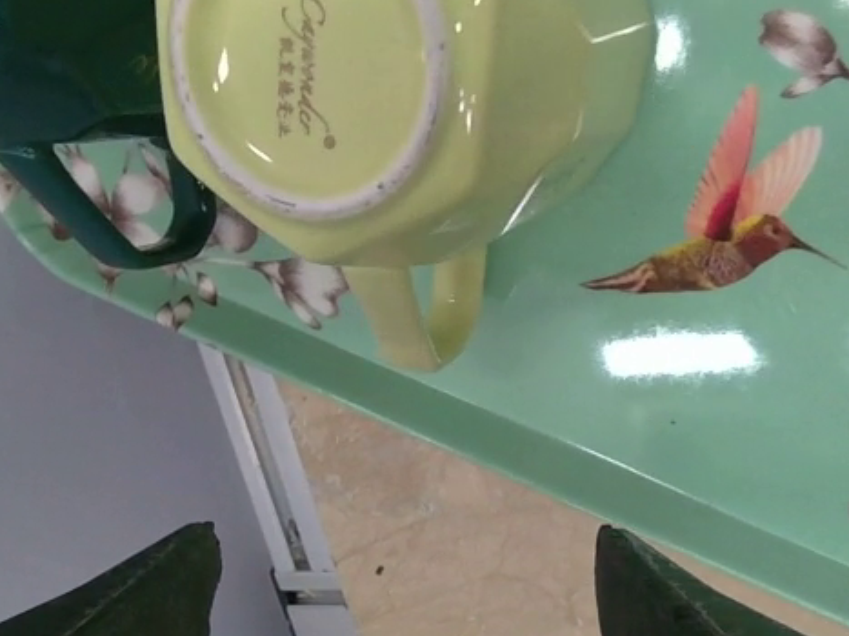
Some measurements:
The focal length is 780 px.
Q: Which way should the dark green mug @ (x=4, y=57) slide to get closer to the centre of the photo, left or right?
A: Right.
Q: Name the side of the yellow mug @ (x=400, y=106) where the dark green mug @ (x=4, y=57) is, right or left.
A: Left.
